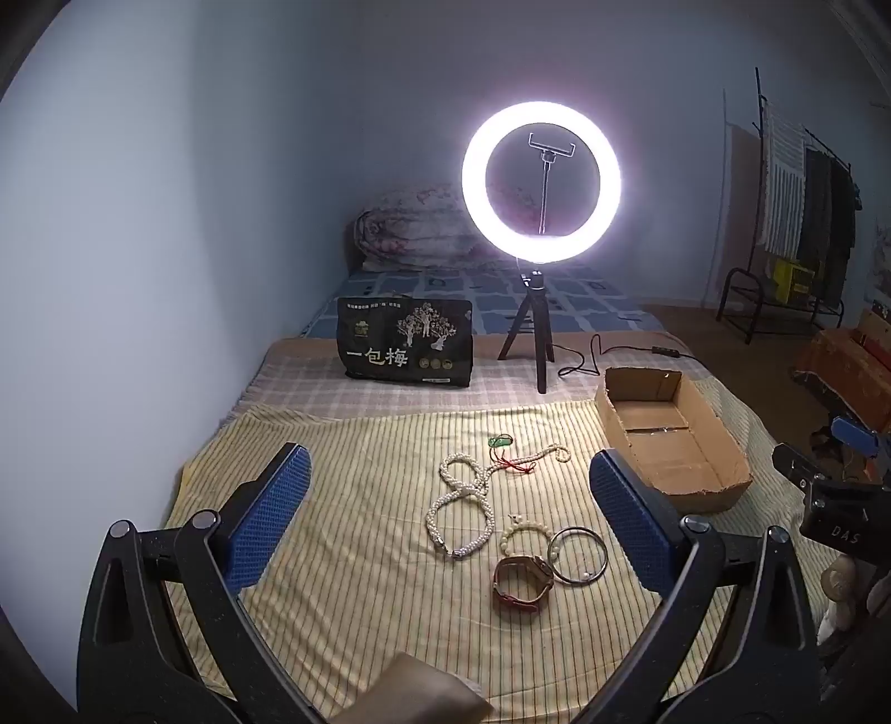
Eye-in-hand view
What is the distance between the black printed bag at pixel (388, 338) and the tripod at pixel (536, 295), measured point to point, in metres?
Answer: Around 0.257 m.
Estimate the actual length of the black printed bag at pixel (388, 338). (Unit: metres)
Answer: Around 0.235 m.
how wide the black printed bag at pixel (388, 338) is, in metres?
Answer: Around 0.144 m.
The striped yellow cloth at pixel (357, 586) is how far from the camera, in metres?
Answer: Around 0.272 m.
